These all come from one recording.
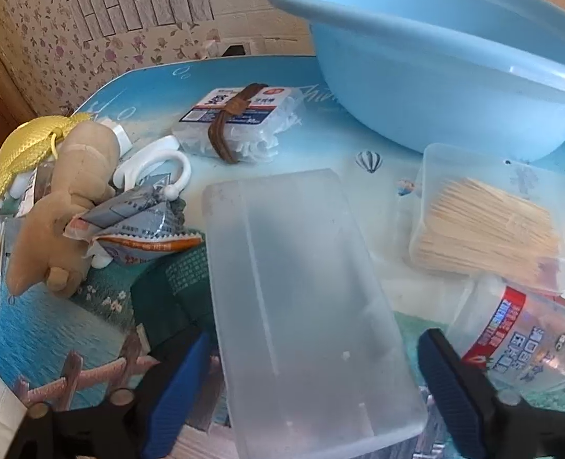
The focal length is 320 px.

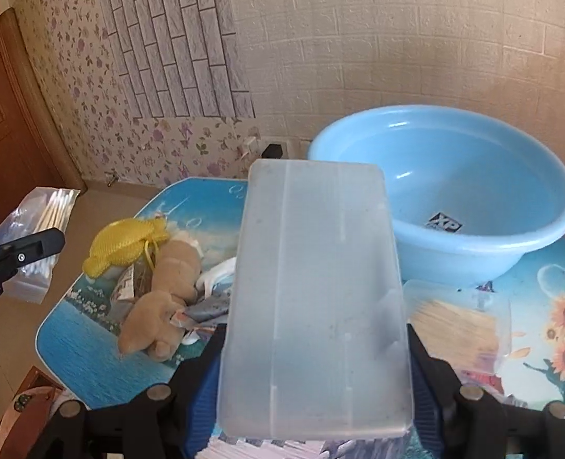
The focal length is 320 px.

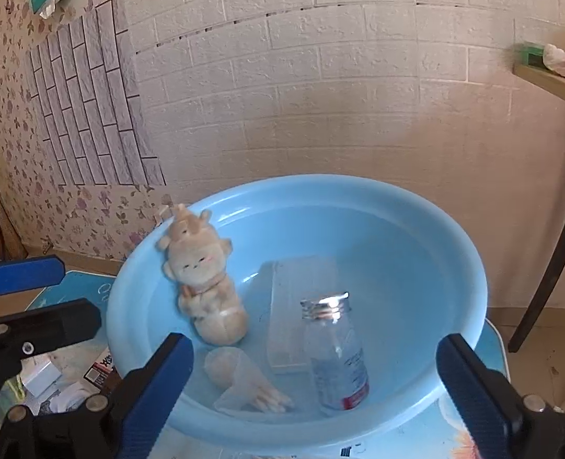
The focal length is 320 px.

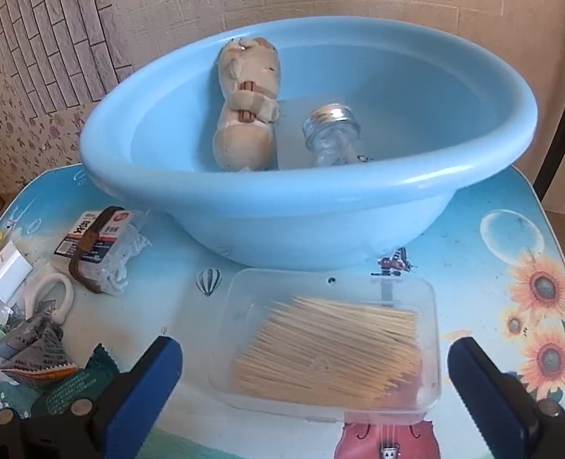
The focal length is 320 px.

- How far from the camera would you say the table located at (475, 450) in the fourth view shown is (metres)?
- Approximately 0.095 m
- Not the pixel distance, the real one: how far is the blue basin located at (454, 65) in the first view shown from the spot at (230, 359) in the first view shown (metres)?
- Approximately 0.136 m
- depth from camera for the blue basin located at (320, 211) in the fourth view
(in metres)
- Approximately 0.081 m
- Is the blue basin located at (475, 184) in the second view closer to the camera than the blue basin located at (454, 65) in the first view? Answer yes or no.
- No
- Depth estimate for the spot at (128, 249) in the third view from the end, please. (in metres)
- Approximately 0.301 m
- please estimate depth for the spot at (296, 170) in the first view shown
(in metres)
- Approximately 0.189 m
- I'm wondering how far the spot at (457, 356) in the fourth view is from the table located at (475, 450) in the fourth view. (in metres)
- Approximately 0.059 m
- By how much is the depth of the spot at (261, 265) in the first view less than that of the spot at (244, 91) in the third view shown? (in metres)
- 0.562 m
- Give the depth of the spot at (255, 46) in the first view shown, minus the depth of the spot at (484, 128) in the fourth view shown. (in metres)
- 0.645 m
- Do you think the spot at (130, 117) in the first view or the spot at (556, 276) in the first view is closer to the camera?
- The spot at (556, 276) in the first view
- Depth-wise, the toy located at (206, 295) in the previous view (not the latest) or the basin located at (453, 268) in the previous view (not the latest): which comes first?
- The basin
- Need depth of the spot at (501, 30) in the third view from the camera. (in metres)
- Approximately 0.411 m
